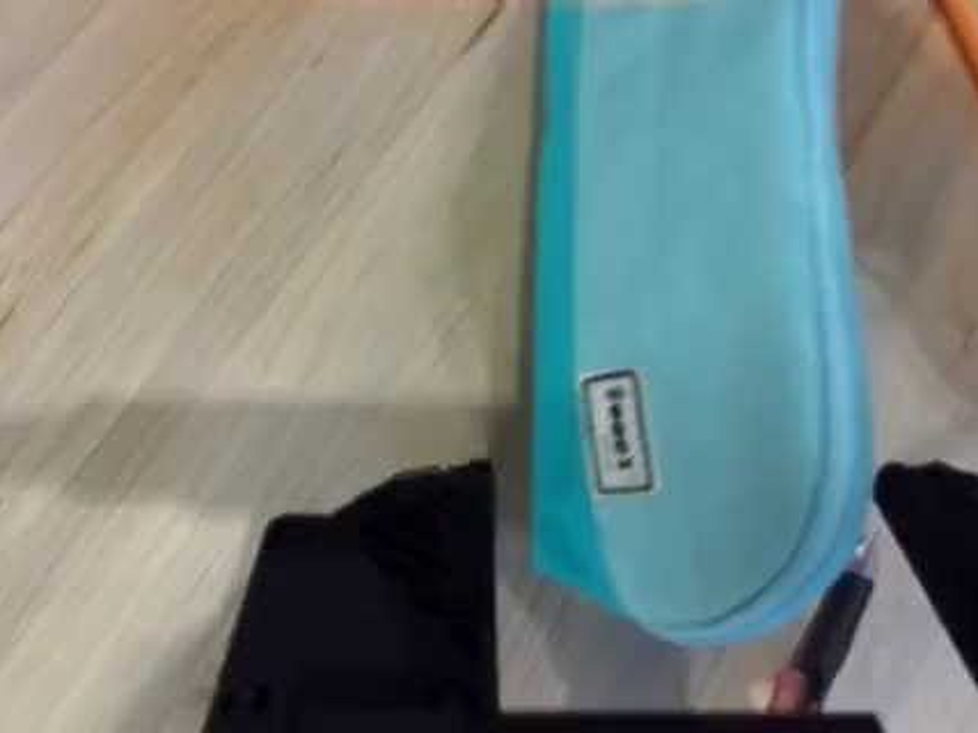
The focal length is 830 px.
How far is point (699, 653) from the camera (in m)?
0.272
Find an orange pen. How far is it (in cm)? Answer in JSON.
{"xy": [972, 33], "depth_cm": 32.4}
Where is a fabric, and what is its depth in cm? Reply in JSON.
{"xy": [702, 450], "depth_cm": 20.2}
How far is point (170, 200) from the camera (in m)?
0.248
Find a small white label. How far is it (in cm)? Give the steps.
Position in the image: (610, 390)
Endpoints: (610, 375), (626, 493)
Span in the image = √((626 - 610)² + (493 - 375)²) = 119 px
Physical span ≈ 3.1 cm
Depth = focal length × physical span / span in the image = 830 × 3.1 / 119 = 21.6 cm
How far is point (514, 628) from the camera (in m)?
0.257
